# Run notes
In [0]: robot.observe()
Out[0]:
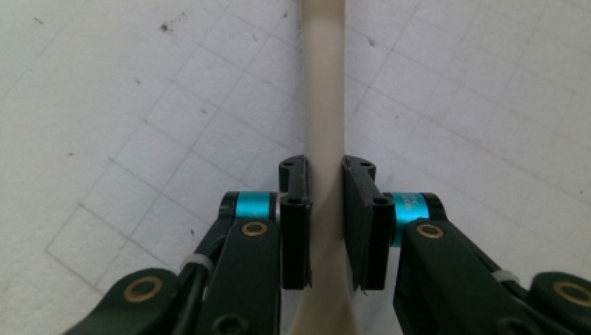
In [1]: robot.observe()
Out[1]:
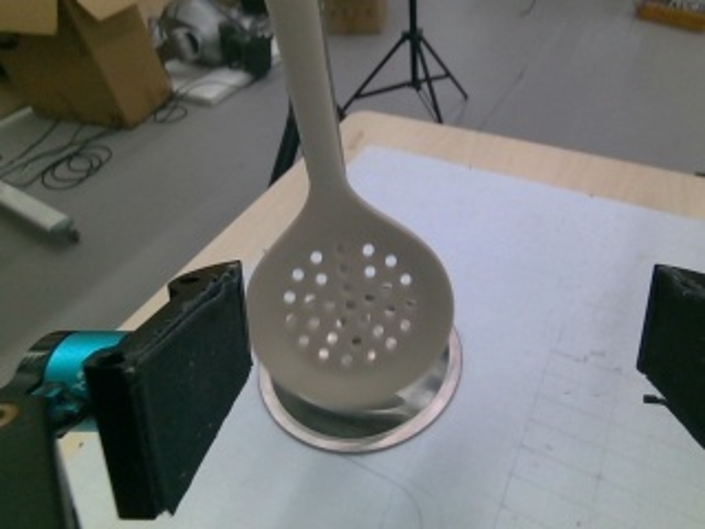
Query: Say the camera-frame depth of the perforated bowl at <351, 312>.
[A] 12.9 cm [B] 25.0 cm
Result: [B]
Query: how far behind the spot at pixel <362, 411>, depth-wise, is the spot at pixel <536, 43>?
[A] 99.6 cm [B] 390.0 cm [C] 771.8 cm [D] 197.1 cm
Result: [D]
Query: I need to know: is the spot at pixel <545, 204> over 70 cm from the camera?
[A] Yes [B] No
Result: [B]
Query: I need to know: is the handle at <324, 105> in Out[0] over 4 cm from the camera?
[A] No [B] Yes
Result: [B]
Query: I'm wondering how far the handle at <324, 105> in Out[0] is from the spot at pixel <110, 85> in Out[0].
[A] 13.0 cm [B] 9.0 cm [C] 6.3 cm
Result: [B]
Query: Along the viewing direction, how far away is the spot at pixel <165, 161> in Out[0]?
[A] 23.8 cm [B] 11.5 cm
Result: [B]
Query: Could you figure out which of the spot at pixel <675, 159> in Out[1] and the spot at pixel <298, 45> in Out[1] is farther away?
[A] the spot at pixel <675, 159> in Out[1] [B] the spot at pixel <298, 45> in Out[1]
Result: [A]
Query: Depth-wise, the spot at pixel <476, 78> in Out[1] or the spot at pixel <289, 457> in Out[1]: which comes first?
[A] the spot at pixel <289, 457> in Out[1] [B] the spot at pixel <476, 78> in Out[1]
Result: [A]
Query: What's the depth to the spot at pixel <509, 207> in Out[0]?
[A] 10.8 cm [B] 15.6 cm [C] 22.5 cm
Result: [A]
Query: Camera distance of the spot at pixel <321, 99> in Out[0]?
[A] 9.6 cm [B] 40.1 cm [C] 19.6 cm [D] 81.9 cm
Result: [A]
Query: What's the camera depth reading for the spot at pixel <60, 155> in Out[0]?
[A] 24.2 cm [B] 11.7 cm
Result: [B]
